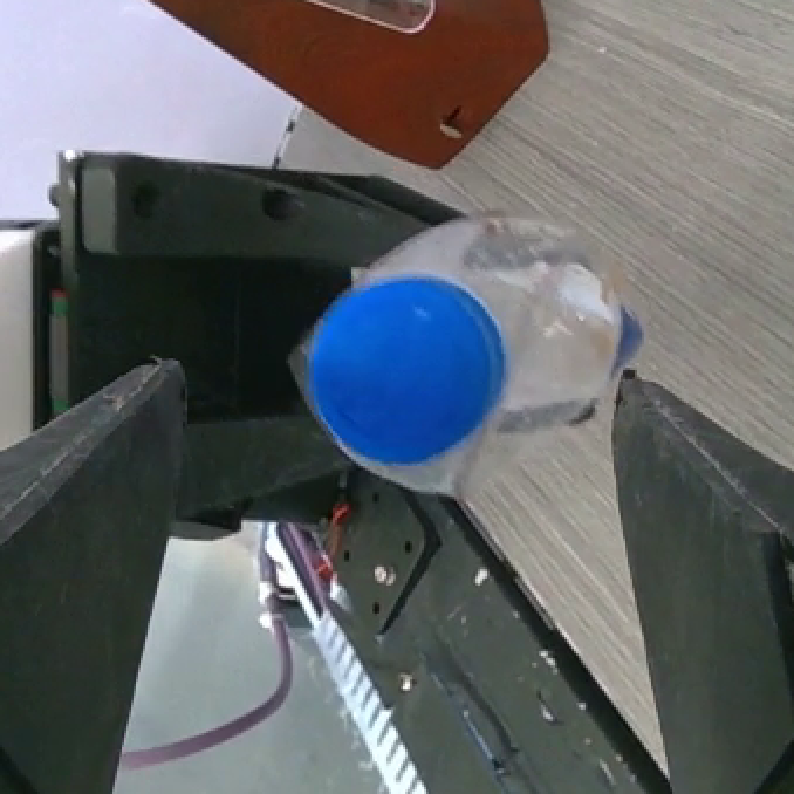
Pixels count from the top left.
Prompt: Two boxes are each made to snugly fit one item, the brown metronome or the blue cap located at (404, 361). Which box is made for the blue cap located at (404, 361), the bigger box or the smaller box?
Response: the smaller box

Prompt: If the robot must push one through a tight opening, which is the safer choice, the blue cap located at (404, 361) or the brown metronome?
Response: the blue cap

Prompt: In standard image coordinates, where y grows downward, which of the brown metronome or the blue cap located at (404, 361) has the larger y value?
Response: the blue cap

